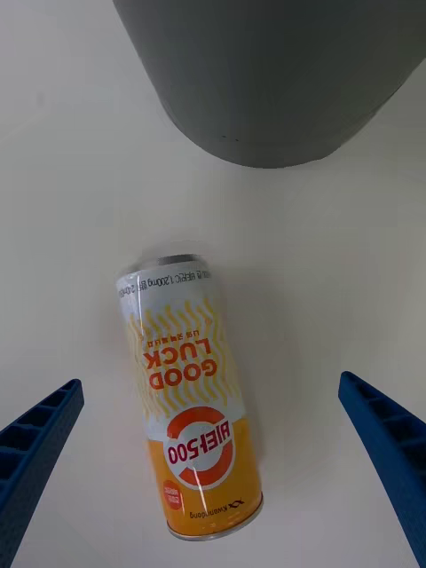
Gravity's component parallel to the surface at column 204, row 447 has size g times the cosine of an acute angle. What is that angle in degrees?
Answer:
74
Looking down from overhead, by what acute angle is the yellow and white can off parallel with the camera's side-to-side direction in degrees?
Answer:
78
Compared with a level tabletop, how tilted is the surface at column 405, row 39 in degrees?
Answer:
85
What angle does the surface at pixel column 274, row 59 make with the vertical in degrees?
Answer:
6
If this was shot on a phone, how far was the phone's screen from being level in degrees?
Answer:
7
